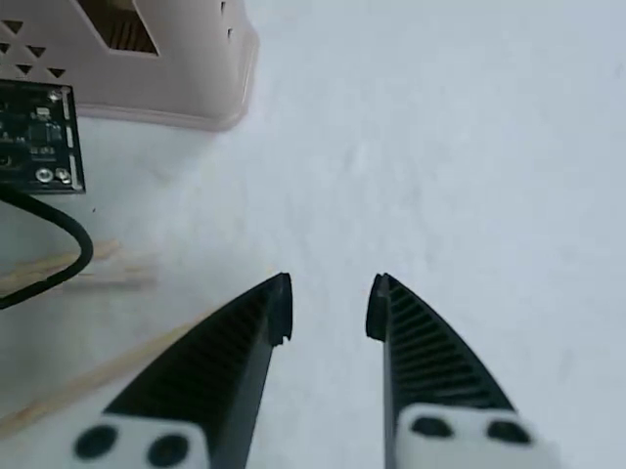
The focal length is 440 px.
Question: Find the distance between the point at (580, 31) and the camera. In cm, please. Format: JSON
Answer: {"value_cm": 25.6}

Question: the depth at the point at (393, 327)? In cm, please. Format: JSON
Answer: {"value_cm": 11.1}

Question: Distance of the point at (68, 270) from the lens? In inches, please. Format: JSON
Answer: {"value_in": 8.6}

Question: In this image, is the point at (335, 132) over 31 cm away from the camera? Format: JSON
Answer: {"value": false}

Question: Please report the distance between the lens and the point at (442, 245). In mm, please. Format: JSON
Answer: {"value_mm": 223}

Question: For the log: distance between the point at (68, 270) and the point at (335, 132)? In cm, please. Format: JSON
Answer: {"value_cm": 15.2}

